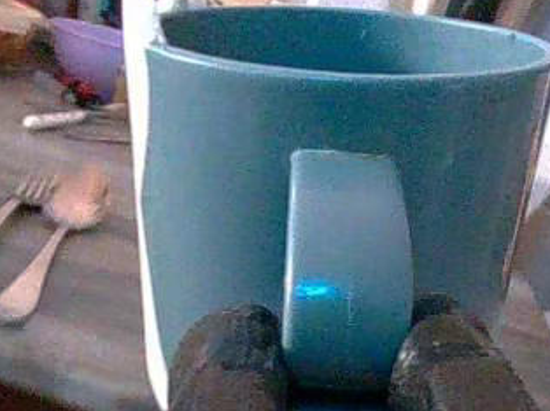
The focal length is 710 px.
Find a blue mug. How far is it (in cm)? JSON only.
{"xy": [335, 160], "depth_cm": 9.9}
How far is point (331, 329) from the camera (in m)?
0.08
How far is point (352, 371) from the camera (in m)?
0.08
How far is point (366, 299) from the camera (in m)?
0.08
